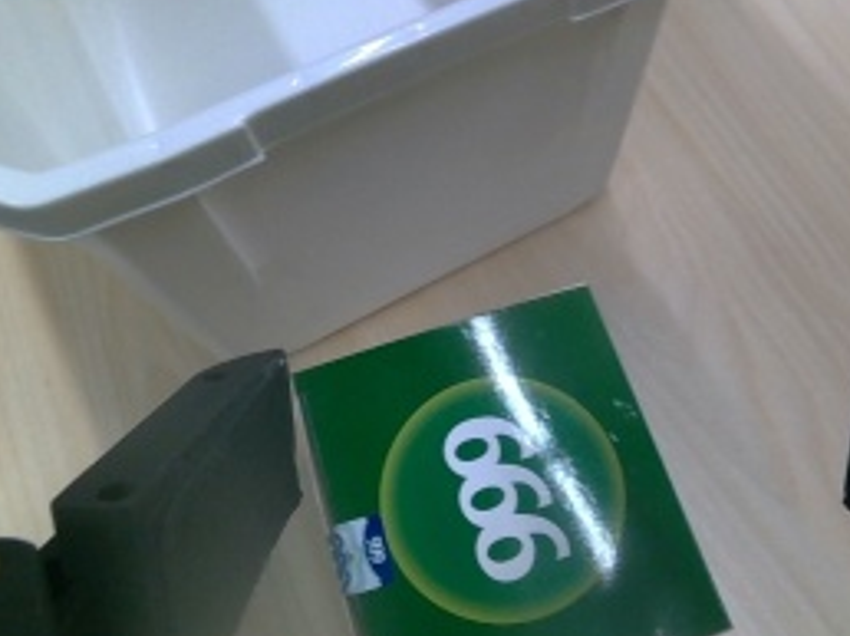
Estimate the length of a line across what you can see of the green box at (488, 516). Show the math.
Physical span ≈ 7.2 cm
Endpoints: (339, 566), (658, 460)
Apparent span = √((658 - 339)² + (566 - 460)²) = 336 px
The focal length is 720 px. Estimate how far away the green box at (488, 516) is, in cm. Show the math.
Distance = focal length · physical span / apparent span = 720 · 7.2 / 336 = 15.4 cm
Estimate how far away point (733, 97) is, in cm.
28.6
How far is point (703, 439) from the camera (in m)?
0.237
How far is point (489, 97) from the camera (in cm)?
16.8
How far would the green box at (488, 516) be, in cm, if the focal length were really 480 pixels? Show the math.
Distance = focal length · physical span / apparent span = 480 · 7.2 / 336 = 10.3 cm
